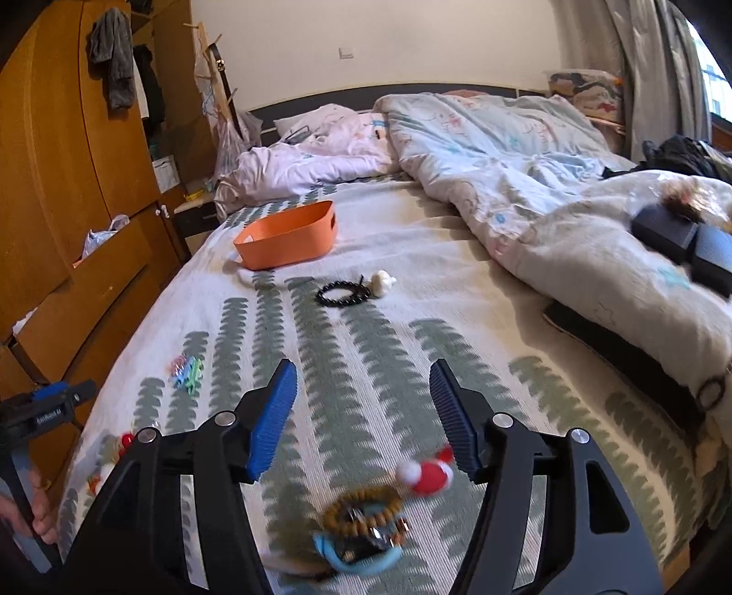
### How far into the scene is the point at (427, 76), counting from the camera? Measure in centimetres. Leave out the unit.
132.6

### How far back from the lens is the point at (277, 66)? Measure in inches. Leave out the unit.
49.1

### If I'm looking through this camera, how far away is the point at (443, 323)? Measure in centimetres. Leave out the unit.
31.3

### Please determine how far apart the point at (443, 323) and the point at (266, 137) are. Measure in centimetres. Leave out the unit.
156.7

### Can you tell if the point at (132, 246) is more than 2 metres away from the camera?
No

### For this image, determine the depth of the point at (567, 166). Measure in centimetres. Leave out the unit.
67.7

